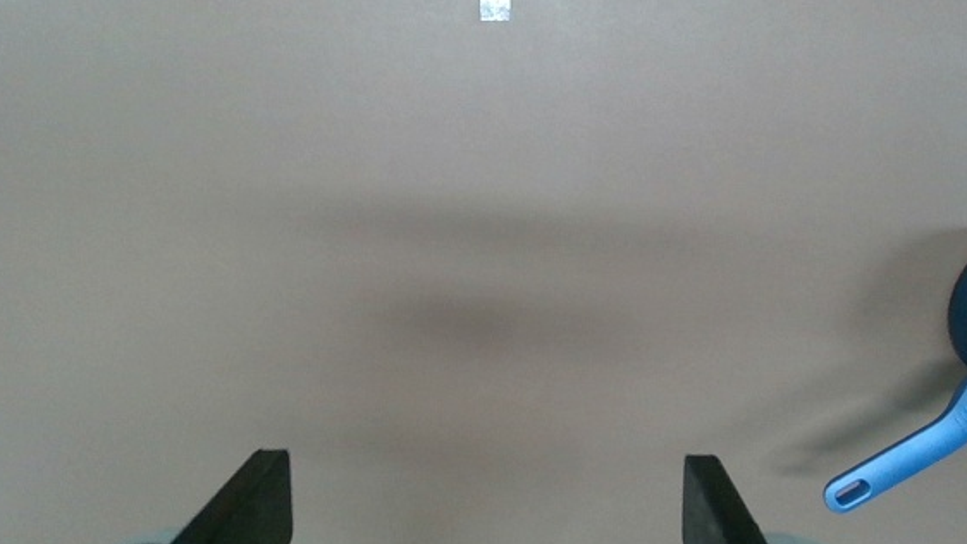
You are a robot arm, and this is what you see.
Prompt: Tool tip moves 10 inches along its heading. Still short of the small white tag near [498, 4] afterwards?
Response: yes

Prompt: Gripper-frame vertical error to the small white tag near [498, 4]? [inches] Digits only. Count down as positive.
Response: -7.8

